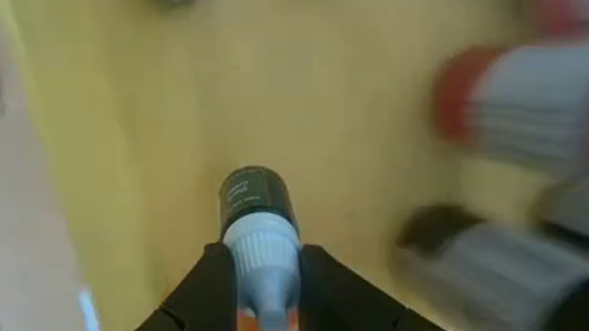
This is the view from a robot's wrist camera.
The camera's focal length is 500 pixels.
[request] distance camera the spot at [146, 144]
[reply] about 14.5 cm
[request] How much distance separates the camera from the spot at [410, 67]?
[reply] about 16.6 cm
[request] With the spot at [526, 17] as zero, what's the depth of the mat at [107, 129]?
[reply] about -3.3 cm
